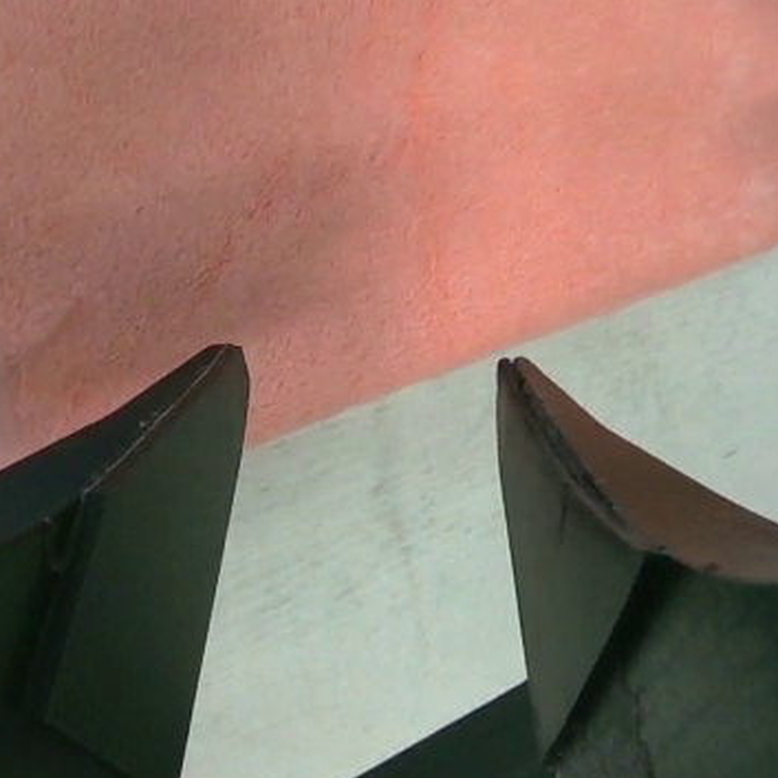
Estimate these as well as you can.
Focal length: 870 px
How far does the TCP still need to travel forward to reach the level of the orange towel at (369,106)?
A. 13 cm
B. 26 cm
C. 50 cm
D. 7 cm
D. 7 cm
